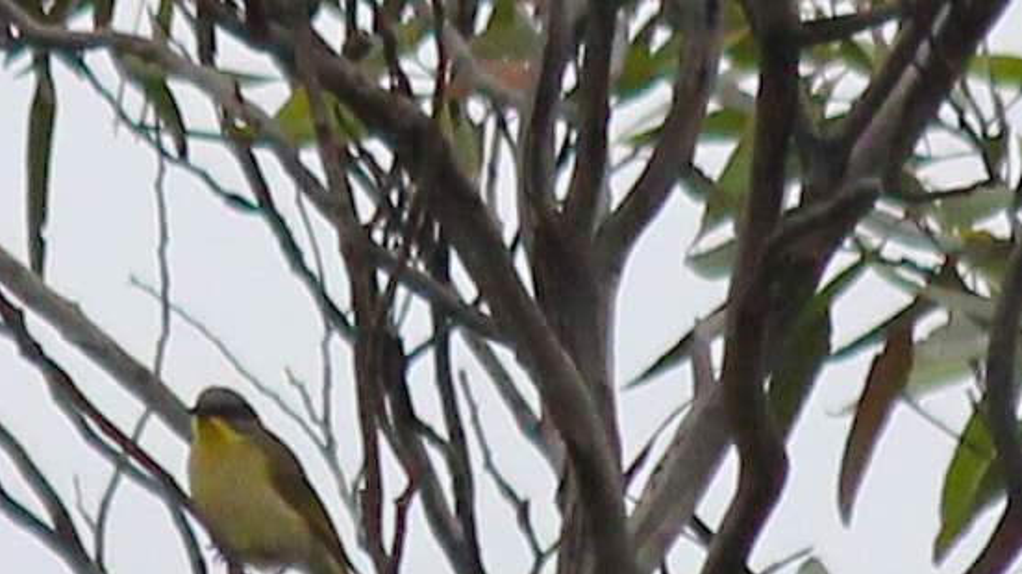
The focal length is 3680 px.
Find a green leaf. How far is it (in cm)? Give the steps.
Pixel: (39, 162)
Endpoints: (34, 273), (45, 54)
Size in the image = sqrt((45 - 34)^2 + (273 - 54)^2) = 219 px
Physical size: about 8.4 cm
Depth = focal length * physical size / size in the image = 3680 * 8.4 / 219 = 141.2 cm
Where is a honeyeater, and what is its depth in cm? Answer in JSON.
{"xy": [273, 513], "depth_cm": 188.5}
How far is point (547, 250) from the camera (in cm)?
125.4
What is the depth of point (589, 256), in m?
1.256
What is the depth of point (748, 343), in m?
1.149
